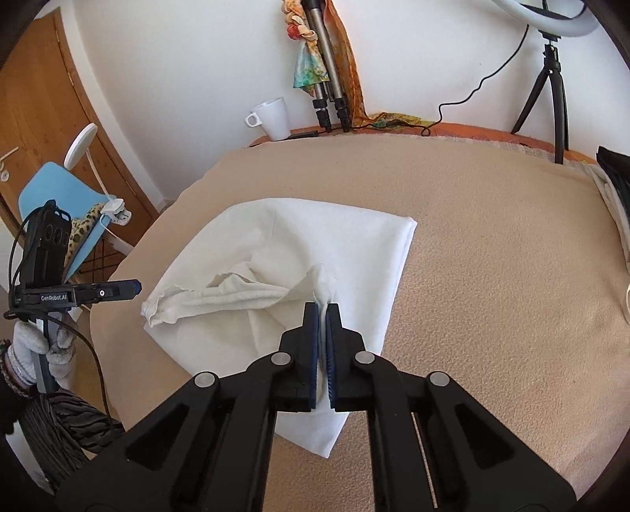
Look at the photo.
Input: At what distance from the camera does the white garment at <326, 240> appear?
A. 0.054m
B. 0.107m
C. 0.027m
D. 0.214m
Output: D. 0.214m
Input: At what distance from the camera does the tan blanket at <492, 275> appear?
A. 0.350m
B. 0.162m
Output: B. 0.162m
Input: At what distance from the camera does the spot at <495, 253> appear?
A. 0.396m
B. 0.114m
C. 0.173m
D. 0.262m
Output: C. 0.173m
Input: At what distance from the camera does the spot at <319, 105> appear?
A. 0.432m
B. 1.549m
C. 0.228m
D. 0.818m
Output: A. 0.432m
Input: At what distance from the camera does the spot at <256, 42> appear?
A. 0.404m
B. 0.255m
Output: A. 0.404m
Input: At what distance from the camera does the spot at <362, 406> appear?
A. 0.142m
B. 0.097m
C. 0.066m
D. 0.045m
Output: C. 0.066m
